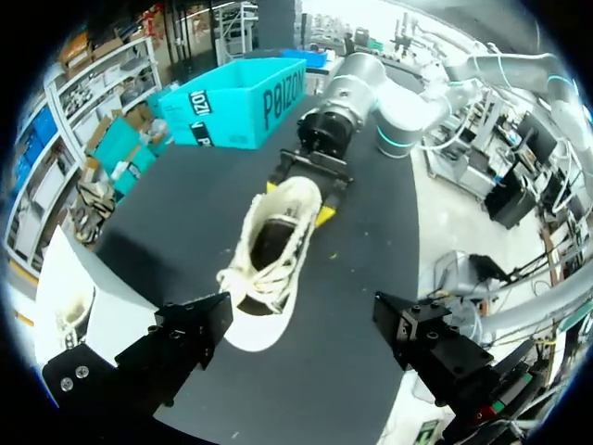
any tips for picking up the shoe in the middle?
Grip the sides gently, avoid snagging the laces
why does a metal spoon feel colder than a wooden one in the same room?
Metal conducts heat away from your hand faster than wood does.
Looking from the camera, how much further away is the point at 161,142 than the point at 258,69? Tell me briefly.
795mm.
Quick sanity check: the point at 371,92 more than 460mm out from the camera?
No
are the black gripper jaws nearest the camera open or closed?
Open
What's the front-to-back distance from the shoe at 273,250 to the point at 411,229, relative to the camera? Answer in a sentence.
The gap is 107mm.
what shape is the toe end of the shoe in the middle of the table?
Rounded
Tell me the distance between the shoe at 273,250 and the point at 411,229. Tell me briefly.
265mm
